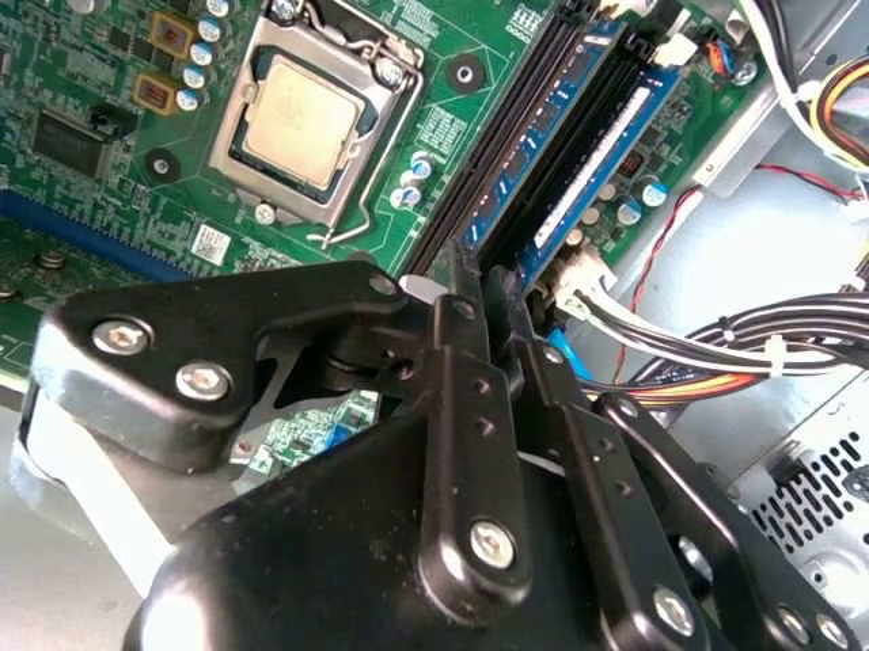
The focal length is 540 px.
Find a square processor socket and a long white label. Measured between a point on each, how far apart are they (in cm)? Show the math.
Square processor socket: pixel (300, 118), depth ≈ 16.7 cm
Long white label: pixel (641, 94), depth ≈ 14.8 cm
Gap in the image plane ≈ 9.9 cm
Depth gap = 16.7 - 14.8 = 1.9 cm
Straight-line distance = √(gap in the image plane² + depth gap²) = √(9.9² + 1.9²) = 10.1 cm
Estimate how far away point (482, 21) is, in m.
0.156
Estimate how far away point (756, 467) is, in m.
0.267
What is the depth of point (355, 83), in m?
0.162
